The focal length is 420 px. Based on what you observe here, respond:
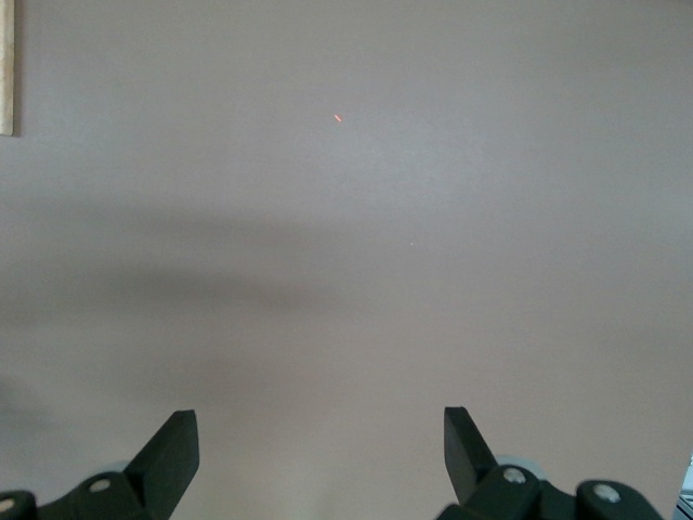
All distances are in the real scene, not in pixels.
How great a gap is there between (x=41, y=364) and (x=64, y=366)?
0.104 ft

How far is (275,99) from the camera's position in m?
0.54

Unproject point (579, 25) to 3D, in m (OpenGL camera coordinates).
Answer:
(0.297, 0.304, -0.534)

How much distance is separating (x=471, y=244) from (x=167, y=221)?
417 millimetres

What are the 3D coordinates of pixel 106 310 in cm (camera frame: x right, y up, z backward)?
(-34.0, -6.8, -58.3)

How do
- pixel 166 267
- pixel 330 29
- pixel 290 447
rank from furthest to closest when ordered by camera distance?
pixel 290 447
pixel 166 267
pixel 330 29

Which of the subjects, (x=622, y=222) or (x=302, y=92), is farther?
(x=622, y=222)

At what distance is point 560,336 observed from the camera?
609mm

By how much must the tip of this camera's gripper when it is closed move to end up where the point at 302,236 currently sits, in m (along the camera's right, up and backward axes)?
(-0.052, 0.094, -0.409)

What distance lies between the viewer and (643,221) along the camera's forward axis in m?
0.58

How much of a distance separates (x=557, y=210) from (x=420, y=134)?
8.55 inches

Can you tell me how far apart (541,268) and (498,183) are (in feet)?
0.45

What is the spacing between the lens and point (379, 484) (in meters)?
0.65

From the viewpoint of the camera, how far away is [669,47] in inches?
21.33

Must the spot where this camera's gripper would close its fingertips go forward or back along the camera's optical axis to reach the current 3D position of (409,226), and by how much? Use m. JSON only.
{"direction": "forward", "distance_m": 0.411}

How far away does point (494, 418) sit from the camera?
2.068 feet

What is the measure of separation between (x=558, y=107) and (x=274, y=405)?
0.57m

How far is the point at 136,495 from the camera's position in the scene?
109 mm

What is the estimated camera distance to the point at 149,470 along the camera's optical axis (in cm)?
11.4

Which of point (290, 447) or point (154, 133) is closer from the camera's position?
point (154, 133)

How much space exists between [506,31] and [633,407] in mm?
577

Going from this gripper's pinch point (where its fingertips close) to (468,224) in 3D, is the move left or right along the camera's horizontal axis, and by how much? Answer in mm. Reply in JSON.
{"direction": "right", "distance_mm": 175}

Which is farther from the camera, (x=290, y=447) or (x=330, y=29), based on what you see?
(x=290, y=447)

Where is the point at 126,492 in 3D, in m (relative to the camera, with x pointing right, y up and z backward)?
(-0.054, -0.056, -0.101)

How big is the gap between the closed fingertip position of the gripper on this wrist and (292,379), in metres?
0.47

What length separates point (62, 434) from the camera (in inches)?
24.20

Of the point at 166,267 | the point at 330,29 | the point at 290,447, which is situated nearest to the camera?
the point at 330,29
